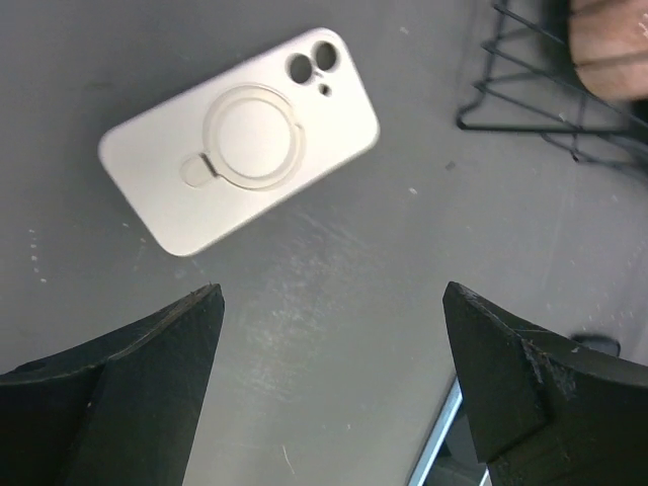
> what depth is the spot at pixel (181, 388) at
(Unit: inches) A rough figure will do.
Its depth is about 4 inches.
> Please identify which of the spot at pixel (322, 217) and the spot at pixel (143, 376) is nearest the camera.
The closer one is the spot at pixel (143, 376).
> So how far away from us is the spot at pixel (234, 61) in this picture (inches)? A rough figure will do.
The camera is 9 inches from the spot at pixel (234, 61).
> How far away does the spot at pixel (479, 85) sit from the point where this was shot (inches)? A rough figure will do.
The camera is 11 inches from the spot at pixel (479, 85).
> Can you tell me which is farther away, the spot at pixel (111, 420) or the spot at pixel (492, 439)?
The spot at pixel (492, 439) is further away.
> What's the length of the vector from the spot at pixel (143, 376) to the spot at pixel (492, 439) (inches)? A rough figure will do.
It's about 4 inches.
> Quick check: how far is the spot at pixel (234, 61) from the spot at pixel (111, 420) (inches)? A rough figure will do.
They're about 8 inches apart.
